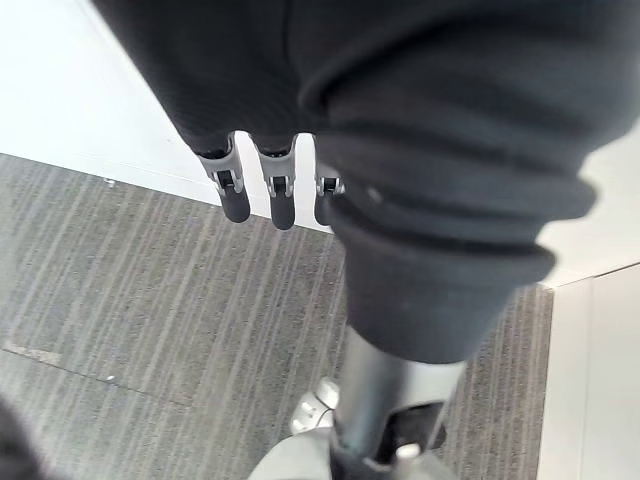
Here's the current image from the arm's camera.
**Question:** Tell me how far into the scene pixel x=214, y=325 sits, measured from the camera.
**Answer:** 541 mm

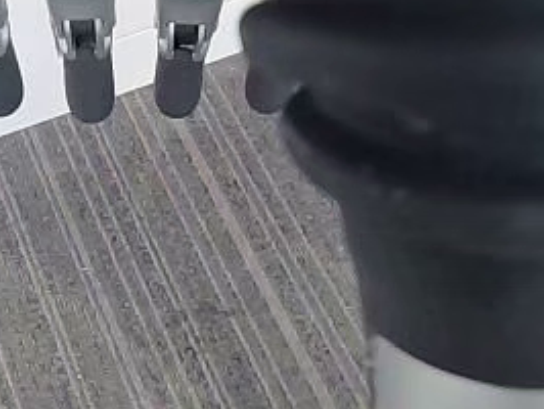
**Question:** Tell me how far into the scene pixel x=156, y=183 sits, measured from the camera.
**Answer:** 568 mm

